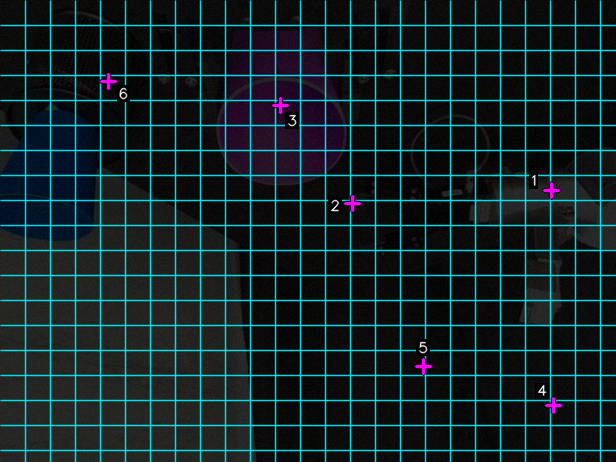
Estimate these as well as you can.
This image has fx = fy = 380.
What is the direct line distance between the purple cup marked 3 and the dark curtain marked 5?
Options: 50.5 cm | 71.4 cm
71.4 cm
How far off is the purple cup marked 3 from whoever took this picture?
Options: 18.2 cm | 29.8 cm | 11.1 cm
18.2 cm
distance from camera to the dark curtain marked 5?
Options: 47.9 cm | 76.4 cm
76.4 cm
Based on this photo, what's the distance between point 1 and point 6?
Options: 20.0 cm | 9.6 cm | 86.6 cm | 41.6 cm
41.6 cm
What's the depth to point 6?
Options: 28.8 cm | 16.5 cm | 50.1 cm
28.8 cm
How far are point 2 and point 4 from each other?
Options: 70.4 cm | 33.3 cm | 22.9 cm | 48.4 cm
48.4 cm
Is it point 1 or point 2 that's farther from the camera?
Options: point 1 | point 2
point 2
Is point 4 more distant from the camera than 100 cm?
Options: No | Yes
No
